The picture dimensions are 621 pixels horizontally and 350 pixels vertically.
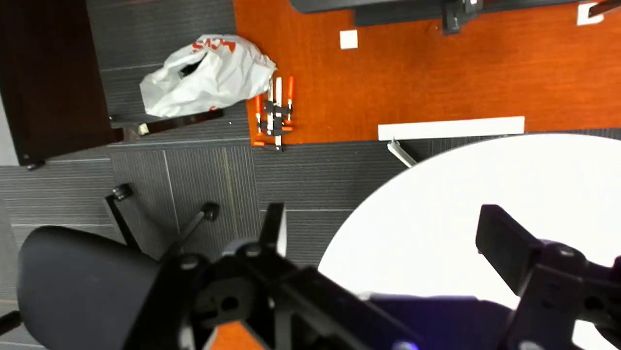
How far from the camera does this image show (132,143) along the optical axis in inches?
53.17

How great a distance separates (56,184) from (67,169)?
0.095 meters

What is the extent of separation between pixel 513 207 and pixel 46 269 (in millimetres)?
1185

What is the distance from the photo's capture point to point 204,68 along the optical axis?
90.1 cm

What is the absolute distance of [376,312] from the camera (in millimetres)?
79

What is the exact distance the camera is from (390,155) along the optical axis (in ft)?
3.767

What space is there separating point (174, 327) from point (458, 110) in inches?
43.51

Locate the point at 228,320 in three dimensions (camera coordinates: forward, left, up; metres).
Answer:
(0.115, 0.027, -0.047)

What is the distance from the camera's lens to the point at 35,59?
1.893 feet

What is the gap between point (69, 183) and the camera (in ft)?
4.794

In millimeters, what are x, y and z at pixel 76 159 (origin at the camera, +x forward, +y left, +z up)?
(1426, 948, 66)

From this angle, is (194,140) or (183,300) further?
(194,140)

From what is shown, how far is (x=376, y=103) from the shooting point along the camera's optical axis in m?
1.110

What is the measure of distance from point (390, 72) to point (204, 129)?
0.666m

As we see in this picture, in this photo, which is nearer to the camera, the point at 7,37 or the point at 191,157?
the point at 7,37

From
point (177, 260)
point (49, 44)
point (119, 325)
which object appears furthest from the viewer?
point (119, 325)

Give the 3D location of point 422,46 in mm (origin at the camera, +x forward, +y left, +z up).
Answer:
(1034, -316, 376)

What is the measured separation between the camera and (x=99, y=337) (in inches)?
41.18

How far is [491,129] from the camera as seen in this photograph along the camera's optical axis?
1.054m

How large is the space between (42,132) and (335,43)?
0.789m

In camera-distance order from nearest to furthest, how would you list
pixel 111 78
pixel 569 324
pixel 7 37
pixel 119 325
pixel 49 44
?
pixel 569 324 → pixel 7 37 → pixel 49 44 → pixel 119 325 → pixel 111 78

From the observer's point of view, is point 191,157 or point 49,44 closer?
point 49,44
